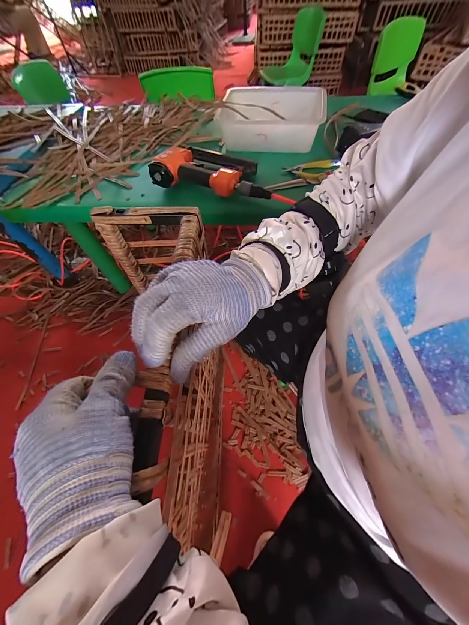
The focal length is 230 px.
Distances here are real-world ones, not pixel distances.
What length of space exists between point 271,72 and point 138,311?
7.263 feet

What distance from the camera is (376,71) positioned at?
1299mm

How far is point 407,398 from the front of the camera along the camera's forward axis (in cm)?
15.6

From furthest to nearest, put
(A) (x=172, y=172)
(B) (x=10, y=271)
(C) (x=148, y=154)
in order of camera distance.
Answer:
1. (B) (x=10, y=271)
2. (C) (x=148, y=154)
3. (A) (x=172, y=172)

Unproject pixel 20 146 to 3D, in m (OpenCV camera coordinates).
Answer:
(-0.673, -0.522, 0.733)

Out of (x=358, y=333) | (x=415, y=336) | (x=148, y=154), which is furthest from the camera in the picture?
(x=148, y=154)

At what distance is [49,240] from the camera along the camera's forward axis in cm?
127.5

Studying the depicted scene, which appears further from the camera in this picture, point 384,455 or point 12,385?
point 12,385

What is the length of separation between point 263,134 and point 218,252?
0.617m

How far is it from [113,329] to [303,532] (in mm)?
944

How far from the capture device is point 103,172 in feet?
2.054

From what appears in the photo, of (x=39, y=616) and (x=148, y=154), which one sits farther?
(x=148, y=154)

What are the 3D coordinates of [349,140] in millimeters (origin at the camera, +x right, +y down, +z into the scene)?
(292, -438, 593)

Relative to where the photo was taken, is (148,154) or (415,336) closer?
(415,336)

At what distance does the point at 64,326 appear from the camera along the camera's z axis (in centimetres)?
101.1

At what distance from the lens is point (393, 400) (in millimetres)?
162

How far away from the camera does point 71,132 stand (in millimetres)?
760

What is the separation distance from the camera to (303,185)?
1.861 ft

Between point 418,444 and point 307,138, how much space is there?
697 mm

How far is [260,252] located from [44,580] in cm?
23.0

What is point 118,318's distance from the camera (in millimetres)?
1021

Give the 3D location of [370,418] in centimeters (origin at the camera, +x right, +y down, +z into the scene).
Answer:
(10.0, 7.8, 17.2)

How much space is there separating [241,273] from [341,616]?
1.300 feet
